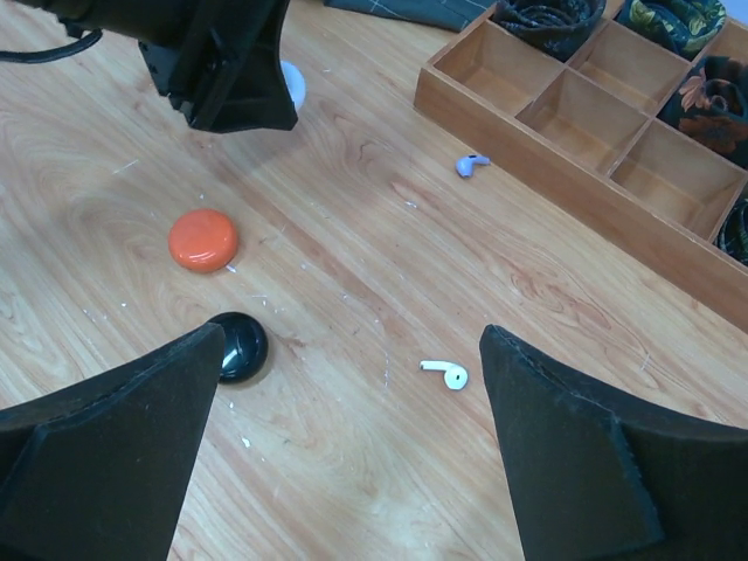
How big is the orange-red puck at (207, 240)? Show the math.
True size ≈ 4.9 cm
Edge pixels: (168, 240), (237, 240)
Size in pixels = 237 − 168 = 69 px
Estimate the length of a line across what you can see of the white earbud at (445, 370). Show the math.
True size ≈ 2.7 cm
Edge pixels: (432, 361), (465, 384)
Size in pixels = √((465 − 432)² + (384 − 361)²) = 40 px
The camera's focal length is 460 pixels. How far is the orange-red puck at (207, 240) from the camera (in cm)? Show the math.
Depth = focal length × true size / size in pixels = 460 × 4.9 / 69 = 32.7 cm
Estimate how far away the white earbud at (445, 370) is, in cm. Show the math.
Depth = focal length × true size / size in pixels = 460 × 2.7 / 40 = 31.1 cm
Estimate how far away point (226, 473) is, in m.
0.28
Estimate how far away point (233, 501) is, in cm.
27.7
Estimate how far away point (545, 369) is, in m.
0.10
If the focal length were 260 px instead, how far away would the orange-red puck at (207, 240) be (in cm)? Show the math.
Depth = focal length × true size / size in pixels = 260 × 4.9 / 69 = 18.5 cm
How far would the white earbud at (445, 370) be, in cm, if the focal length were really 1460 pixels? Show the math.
Depth = focal length × true size / size in pixels = 1460 × 2.7 / 40 = 98.6 cm
